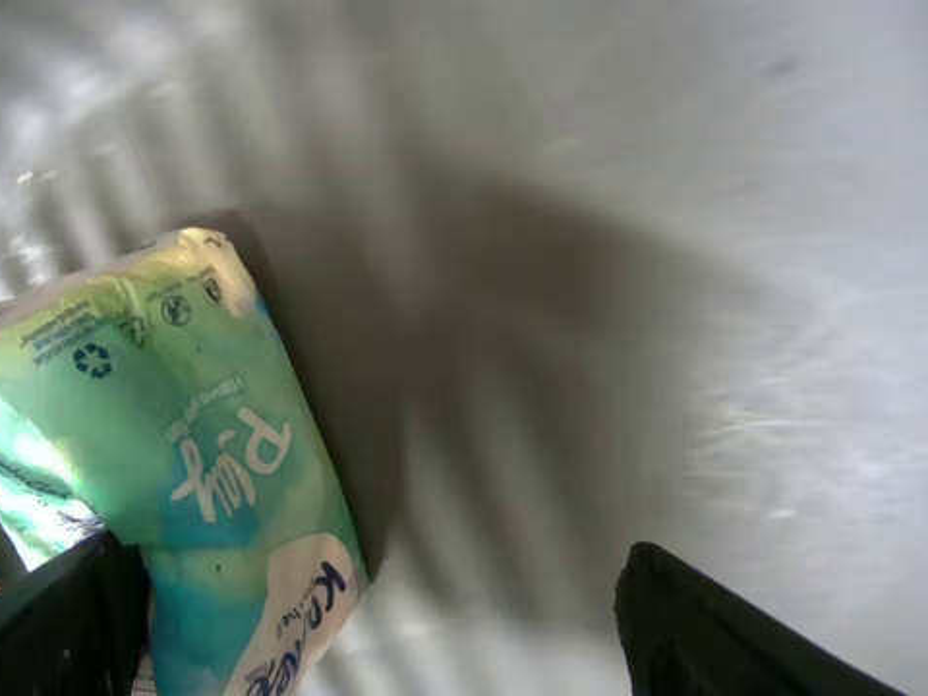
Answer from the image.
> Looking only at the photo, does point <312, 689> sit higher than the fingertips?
no
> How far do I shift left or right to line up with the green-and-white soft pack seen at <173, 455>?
left 2.7 cm
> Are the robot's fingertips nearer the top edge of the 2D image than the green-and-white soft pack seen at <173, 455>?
no
